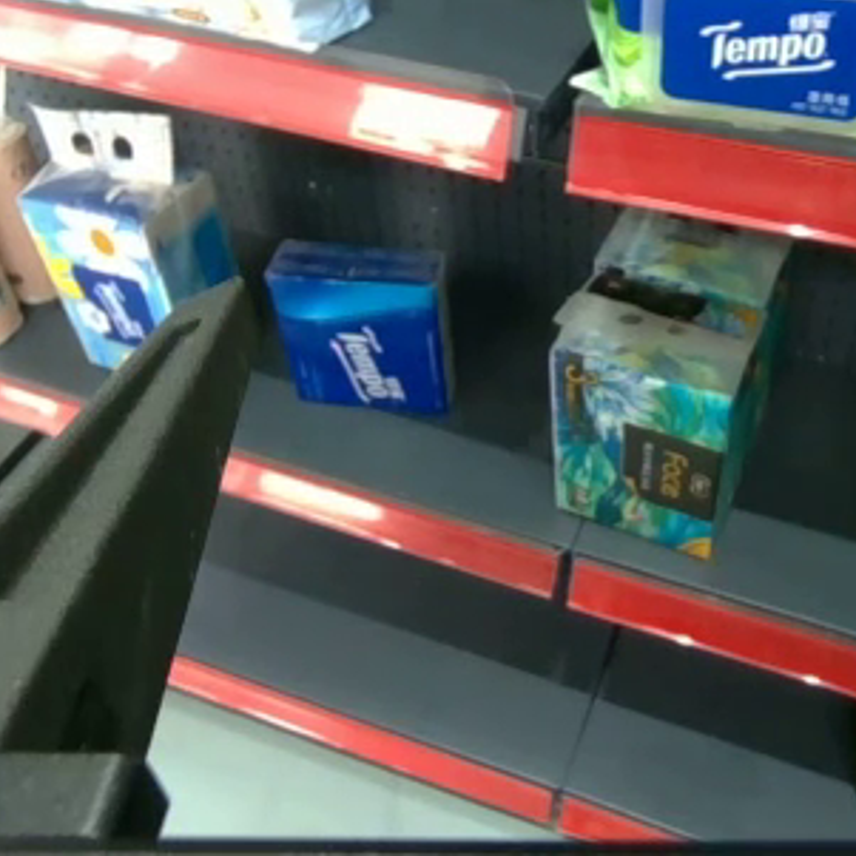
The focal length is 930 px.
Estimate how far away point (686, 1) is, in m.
0.415
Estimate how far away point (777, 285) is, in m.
0.714
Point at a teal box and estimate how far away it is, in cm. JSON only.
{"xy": [664, 388], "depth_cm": 62.4}
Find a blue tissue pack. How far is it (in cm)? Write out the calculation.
Position in the image: (354, 325)
Edge pixels: (275, 318), (447, 338)
Size in pixels = sqrt((447 - 275)**2 + (338 - 318)**2) = 173 px
Actual size ~ 15.1 cm
Distance = focal length * actual size / size in pixels = 930 * 15.1 / 173 = 81.2 cm
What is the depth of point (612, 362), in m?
0.632
